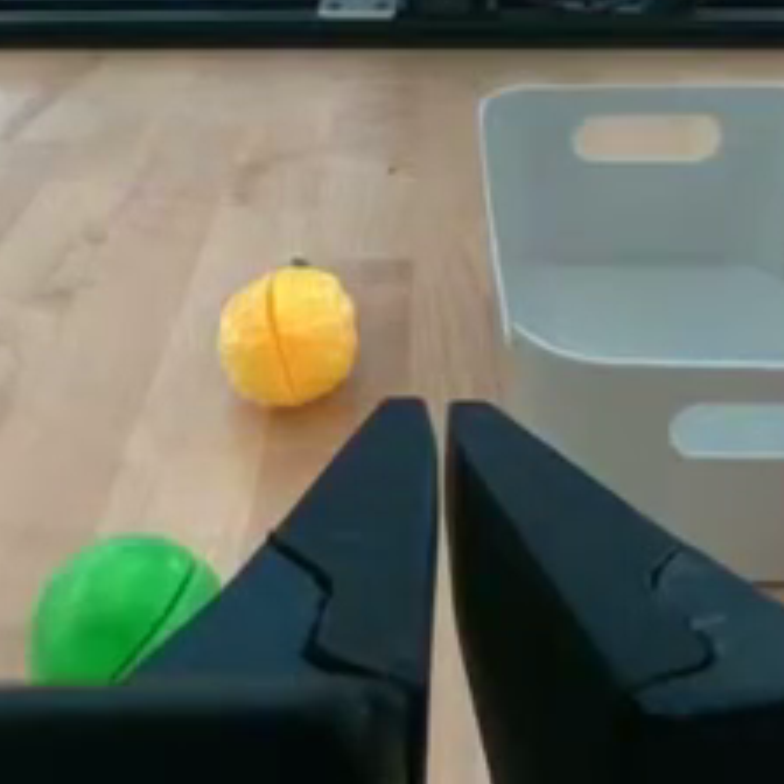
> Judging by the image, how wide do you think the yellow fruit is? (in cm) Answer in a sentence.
It measures about 4.6 cm.
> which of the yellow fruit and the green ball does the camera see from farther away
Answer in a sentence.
The yellow fruit is the farther one.
